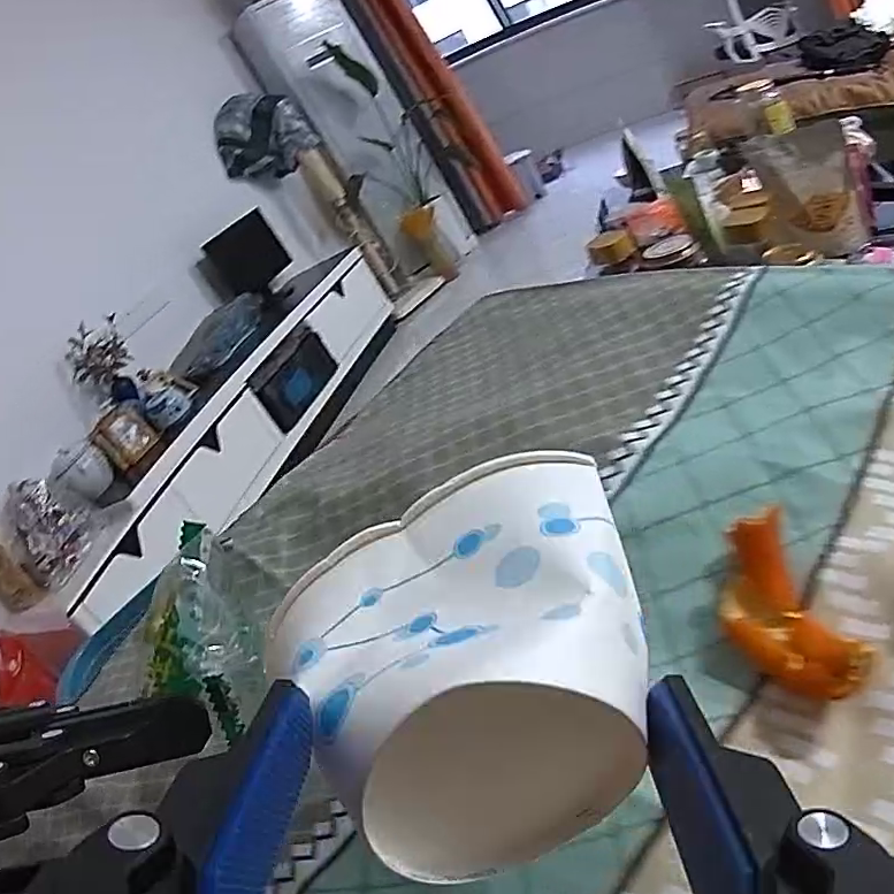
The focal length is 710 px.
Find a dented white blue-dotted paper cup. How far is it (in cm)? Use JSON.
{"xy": [468, 658], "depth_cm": 10.9}
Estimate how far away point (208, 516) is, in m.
1.93
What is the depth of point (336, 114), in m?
2.91
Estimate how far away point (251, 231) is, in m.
2.67
